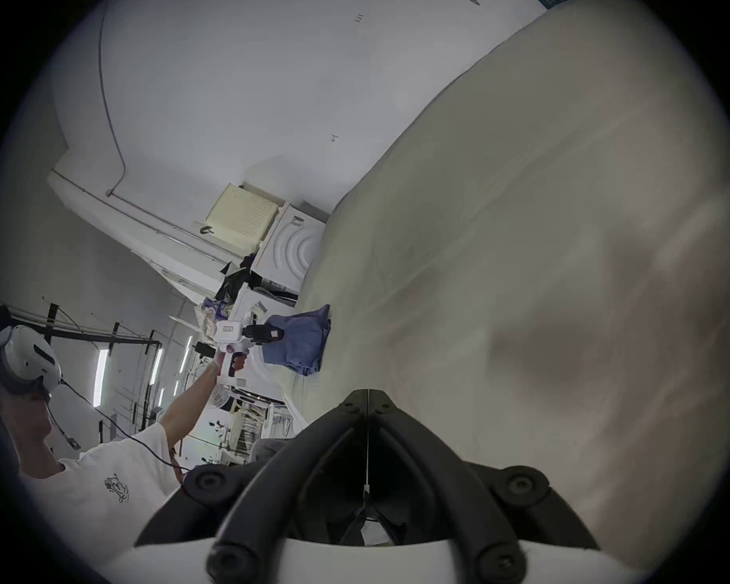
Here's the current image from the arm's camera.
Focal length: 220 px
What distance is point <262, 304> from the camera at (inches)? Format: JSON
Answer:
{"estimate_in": 48.0}
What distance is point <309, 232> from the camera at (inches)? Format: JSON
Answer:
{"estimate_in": 58.1}
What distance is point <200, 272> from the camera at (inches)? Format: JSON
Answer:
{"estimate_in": 70.2}
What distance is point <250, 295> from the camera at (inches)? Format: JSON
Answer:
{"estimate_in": 47.2}
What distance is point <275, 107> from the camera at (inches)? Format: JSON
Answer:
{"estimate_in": 34.2}
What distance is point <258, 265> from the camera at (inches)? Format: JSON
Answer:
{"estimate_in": 49.3}
